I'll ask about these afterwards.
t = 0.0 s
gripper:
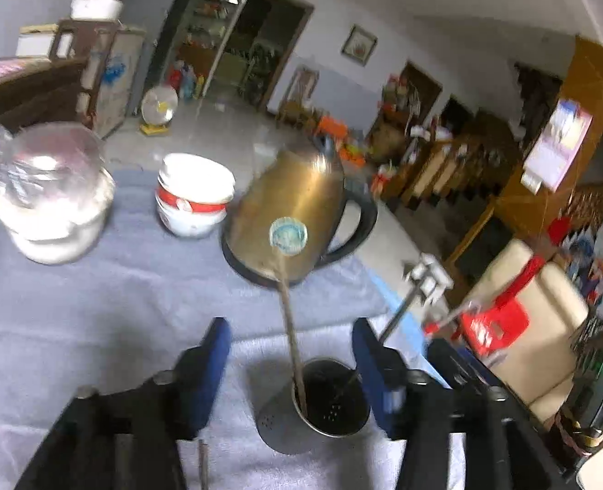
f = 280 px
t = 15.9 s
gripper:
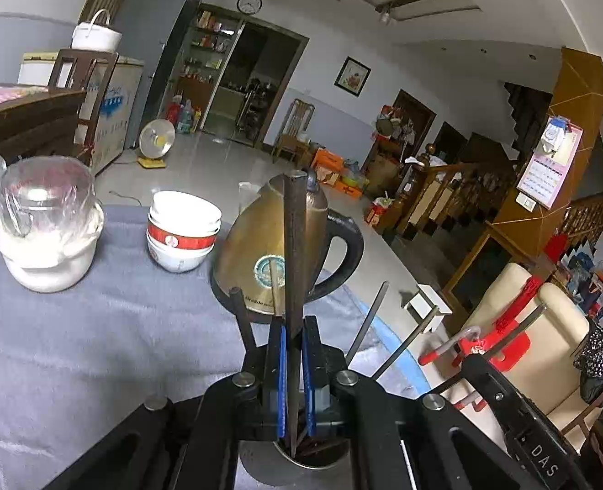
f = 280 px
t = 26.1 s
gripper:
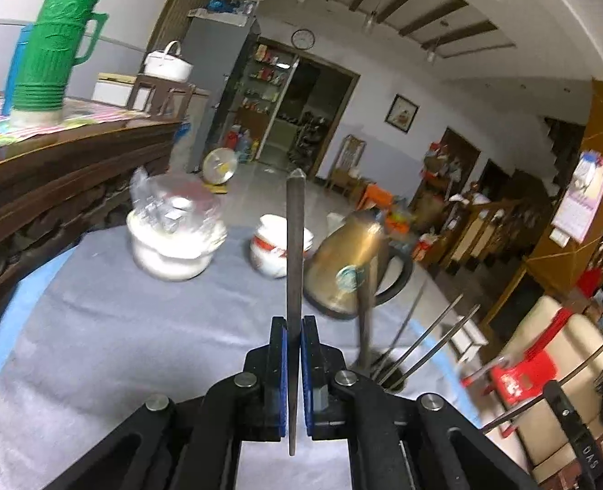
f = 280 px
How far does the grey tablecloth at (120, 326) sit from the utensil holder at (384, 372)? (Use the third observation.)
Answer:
Close to 38.3 centimetres.
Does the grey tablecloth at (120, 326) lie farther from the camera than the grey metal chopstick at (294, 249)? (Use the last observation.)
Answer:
yes
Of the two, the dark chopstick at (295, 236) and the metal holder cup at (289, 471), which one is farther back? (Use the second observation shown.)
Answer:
The metal holder cup, I'd say.
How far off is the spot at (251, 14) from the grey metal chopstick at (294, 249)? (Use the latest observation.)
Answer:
Best guess: 309.5 centimetres.
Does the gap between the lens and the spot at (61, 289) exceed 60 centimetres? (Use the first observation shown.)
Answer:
no
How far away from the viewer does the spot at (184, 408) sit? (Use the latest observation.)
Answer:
It's about 6.8 centimetres away.
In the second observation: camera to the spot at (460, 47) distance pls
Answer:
Roughly 293.9 centimetres.
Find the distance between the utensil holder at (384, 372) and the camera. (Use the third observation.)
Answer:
I'd estimate 35.7 centimetres.
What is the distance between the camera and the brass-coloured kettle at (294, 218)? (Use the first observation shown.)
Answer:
Depth: 38.1 centimetres.
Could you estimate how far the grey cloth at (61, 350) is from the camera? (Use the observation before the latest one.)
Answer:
Somewhere near 22.2 centimetres.
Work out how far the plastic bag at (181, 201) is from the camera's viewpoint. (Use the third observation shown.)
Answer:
40.5 centimetres or so.
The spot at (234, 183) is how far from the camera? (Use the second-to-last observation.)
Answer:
Roughly 269.3 centimetres from the viewpoint.
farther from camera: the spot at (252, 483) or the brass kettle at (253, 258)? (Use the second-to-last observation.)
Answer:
The farther one is the brass kettle at (253, 258).
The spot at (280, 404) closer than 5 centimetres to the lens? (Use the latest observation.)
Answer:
no
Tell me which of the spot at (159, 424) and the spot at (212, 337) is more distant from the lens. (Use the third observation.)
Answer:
The spot at (212, 337) is further away.
